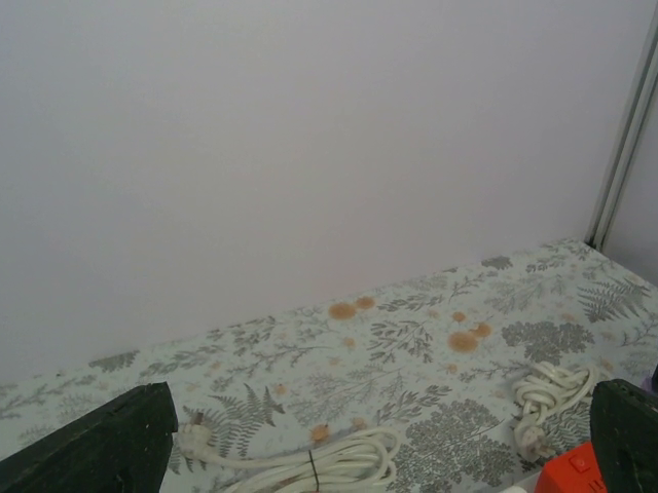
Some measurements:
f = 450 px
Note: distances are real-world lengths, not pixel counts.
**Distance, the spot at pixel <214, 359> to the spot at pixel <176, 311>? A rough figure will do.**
82 mm

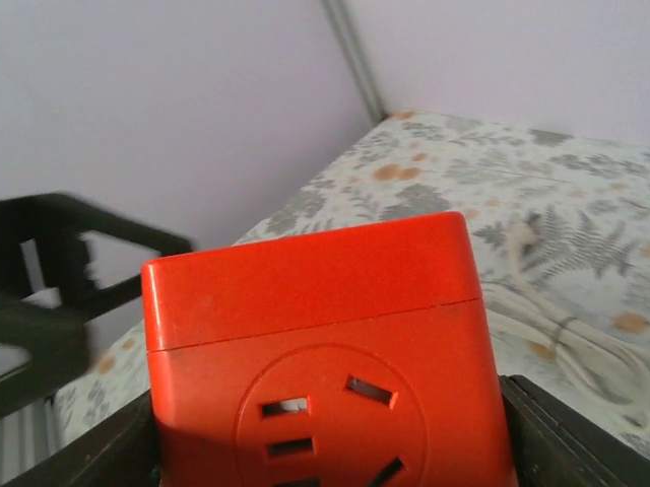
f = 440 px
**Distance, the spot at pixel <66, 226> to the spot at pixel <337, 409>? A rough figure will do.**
185 mm

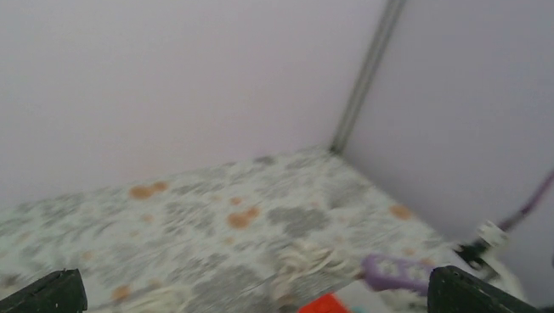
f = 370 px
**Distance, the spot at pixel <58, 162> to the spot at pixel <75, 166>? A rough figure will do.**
28 mm

